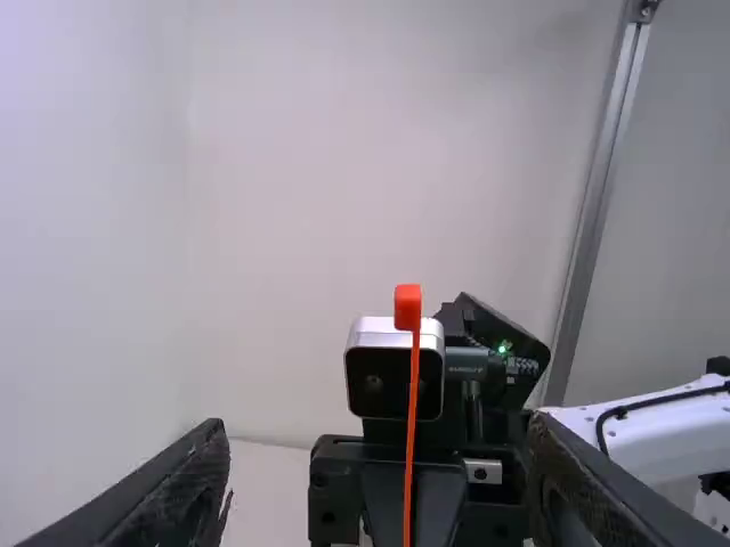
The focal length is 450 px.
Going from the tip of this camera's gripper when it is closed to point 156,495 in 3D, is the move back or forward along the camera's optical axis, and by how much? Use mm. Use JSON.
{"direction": "back", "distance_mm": 31}

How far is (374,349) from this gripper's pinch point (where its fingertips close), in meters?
0.086

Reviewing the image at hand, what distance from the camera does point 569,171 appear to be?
0.845 metres

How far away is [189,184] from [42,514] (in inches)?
23.18

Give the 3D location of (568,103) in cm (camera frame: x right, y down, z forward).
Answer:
(35.7, -32.3, 81.5)

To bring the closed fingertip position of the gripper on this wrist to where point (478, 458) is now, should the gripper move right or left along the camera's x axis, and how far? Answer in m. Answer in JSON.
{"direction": "right", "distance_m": 0.049}

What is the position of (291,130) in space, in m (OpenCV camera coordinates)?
(-0.160, -0.283, 0.854)

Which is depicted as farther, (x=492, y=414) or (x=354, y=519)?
(x=492, y=414)

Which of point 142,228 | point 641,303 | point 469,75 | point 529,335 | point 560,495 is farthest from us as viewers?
point 641,303

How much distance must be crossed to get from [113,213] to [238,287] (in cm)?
30.5

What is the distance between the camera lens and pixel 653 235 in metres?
0.858

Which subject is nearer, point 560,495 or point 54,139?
point 560,495

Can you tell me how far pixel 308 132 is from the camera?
85.3 cm

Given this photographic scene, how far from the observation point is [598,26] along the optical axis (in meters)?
0.781

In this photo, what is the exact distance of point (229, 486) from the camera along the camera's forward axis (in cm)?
86.4

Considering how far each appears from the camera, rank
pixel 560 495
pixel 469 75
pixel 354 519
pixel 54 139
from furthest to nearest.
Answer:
1. pixel 469 75
2. pixel 54 139
3. pixel 354 519
4. pixel 560 495

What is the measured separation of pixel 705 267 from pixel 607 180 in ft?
0.917

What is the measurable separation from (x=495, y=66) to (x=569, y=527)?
34.10 inches

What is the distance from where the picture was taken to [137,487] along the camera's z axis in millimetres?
64

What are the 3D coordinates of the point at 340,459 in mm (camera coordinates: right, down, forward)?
(-15, 82, 199)

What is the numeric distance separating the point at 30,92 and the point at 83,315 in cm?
29.8

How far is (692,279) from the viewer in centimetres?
87.6

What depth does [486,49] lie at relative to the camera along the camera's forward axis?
801mm

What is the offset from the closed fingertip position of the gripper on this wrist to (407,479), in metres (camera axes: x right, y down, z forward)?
(0.012, 0.043, 0.075)

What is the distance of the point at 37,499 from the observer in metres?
0.582

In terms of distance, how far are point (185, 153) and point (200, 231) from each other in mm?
157

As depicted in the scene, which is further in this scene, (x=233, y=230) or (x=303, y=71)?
(x=233, y=230)
